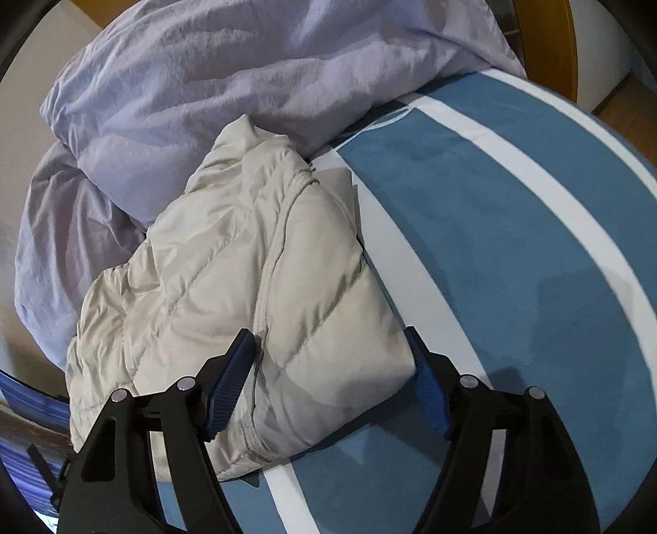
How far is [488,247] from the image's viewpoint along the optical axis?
13.5 cm

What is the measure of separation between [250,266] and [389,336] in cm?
8.3

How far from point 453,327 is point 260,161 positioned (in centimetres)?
16.6

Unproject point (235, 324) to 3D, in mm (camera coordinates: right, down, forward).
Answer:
(-51, 31, 129)

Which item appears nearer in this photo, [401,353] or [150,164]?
[401,353]

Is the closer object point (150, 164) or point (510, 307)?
point (510, 307)

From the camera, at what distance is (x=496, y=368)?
0.10 meters

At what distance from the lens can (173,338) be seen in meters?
0.14

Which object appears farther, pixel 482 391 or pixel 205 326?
pixel 205 326

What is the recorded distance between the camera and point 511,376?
9.8cm

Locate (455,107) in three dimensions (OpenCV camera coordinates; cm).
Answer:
(13.3, -16.6, 20.0)

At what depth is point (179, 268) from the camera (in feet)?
0.53

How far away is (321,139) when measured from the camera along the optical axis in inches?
9.71

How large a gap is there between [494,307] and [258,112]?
0.825ft

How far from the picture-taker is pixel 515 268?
0.12 m

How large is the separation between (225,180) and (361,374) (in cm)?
17.5

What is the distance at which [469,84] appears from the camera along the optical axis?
208mm
